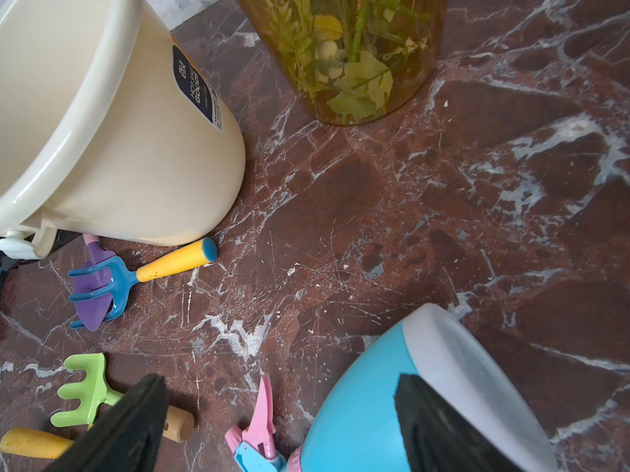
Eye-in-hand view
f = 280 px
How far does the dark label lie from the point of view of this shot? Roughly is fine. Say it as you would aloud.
nine inches
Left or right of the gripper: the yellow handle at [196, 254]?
left
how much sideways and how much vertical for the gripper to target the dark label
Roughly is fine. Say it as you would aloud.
left by three inches and up by three inches
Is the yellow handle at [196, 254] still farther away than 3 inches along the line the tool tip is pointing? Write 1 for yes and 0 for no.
1
